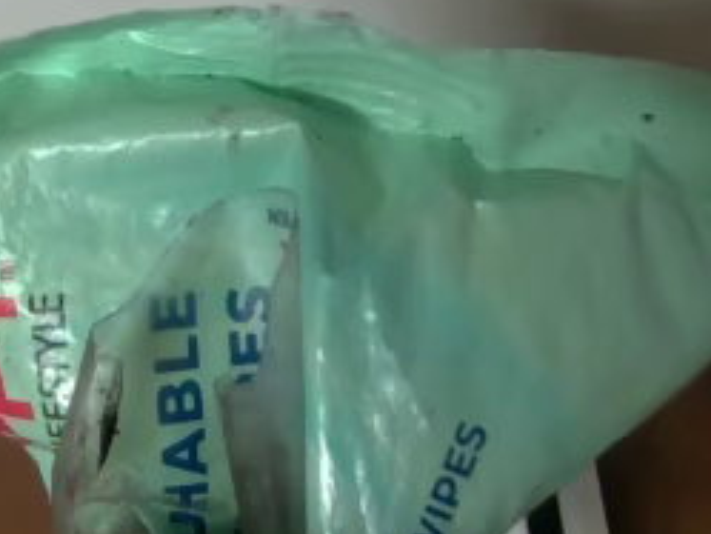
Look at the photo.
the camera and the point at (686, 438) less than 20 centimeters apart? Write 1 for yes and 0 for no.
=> 0
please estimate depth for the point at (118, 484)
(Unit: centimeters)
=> 7.4 centimeters
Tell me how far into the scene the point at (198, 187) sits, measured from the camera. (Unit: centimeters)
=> 8.2 centimeters
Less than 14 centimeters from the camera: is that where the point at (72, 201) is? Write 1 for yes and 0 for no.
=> 1
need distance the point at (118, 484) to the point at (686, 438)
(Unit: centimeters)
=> 21.0 centimeters
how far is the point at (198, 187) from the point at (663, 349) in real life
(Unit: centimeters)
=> 4.5 centimeters
